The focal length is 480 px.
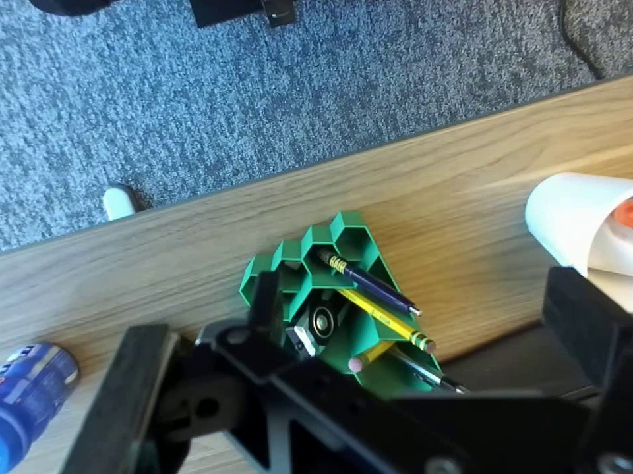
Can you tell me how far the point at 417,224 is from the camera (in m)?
0.379

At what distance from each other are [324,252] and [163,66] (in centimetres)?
84.7

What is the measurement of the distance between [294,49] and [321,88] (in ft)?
0.317

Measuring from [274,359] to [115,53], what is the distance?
1.090 m

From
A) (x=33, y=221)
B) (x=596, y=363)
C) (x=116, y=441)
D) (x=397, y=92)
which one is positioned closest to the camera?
(x=116, y=441)

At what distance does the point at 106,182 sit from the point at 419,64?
28.83 inches

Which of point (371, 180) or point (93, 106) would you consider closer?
point (371, 180)

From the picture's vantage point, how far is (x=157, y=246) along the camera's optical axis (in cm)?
38.3

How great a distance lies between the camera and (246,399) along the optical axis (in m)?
0.112

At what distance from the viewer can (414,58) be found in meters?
0.991

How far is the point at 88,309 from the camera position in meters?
0.397

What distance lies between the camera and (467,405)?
93 millimetres

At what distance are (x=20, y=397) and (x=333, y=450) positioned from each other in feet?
1.127

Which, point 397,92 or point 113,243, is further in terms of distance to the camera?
point 397,92

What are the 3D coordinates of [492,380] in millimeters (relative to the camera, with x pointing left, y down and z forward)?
(-145, 118, 394)

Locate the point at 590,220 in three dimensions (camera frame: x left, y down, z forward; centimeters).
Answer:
(-16.0, -1.0, 27.9)

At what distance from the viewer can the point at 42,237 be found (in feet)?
3.736

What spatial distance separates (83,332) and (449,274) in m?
0.304

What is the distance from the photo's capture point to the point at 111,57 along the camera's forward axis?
3.369ft

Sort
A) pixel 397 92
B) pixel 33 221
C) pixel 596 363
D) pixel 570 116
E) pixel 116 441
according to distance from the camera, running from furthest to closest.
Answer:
pixel 33 221 > pixel 397 92 > pixel 570 116 > pixel 596 363 > pixel 116 441

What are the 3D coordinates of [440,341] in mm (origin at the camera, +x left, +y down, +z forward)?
(-105, 88, 405)

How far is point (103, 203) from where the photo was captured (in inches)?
43.93
